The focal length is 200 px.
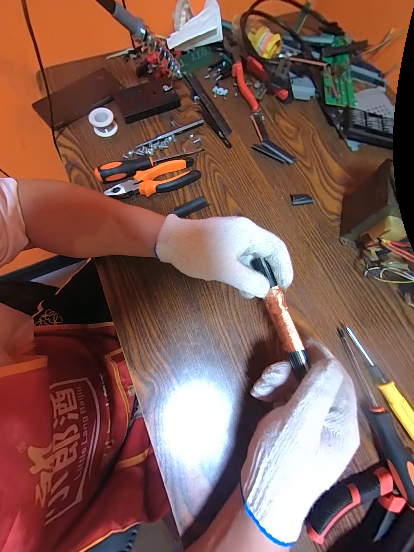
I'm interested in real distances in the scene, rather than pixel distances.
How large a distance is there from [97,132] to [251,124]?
0.292m

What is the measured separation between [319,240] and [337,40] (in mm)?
450

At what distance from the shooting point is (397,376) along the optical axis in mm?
280

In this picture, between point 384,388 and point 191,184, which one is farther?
point 191,184

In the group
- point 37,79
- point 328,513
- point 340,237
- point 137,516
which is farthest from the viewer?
point 37,79

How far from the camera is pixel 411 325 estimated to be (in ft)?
0.989

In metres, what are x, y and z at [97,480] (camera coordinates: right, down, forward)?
(-0.179, 0.334, 0.330)

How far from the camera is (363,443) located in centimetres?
26.0

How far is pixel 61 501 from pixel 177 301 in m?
0.311

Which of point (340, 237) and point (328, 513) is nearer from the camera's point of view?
point (328, 513)

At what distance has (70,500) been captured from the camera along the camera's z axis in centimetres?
28.9

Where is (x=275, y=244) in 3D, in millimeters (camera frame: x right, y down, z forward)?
(72, -33, 212)

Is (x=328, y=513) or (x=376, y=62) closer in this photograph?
(x=328, y=513)

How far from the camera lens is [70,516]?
295 millimetres

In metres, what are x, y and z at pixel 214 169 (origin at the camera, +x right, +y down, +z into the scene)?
(0.013, -0.193, 0.365)

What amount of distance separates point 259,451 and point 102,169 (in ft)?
1.389

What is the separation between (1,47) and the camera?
1.222 ft

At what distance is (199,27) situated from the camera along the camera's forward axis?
0.395 m

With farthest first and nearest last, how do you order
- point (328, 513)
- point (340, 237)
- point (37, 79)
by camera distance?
point (37, 79) → point (340, 237) → point (328, 513)

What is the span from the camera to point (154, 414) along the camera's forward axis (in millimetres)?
258

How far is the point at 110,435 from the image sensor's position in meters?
0.365

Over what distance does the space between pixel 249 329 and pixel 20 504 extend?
279 millimetres

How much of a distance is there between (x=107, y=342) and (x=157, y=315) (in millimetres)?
257
